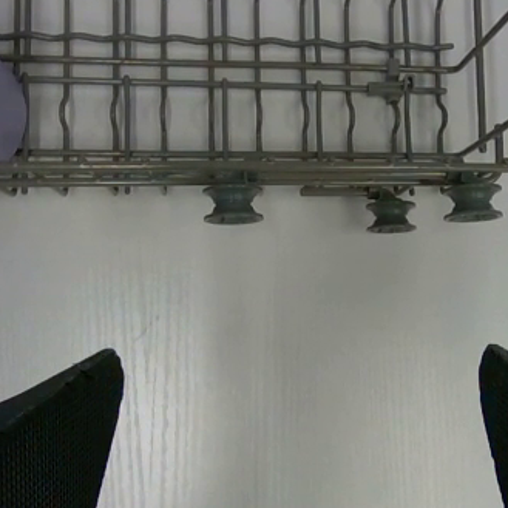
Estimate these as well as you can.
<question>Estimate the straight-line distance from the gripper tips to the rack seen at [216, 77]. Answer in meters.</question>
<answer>0.274 m away.</answer>
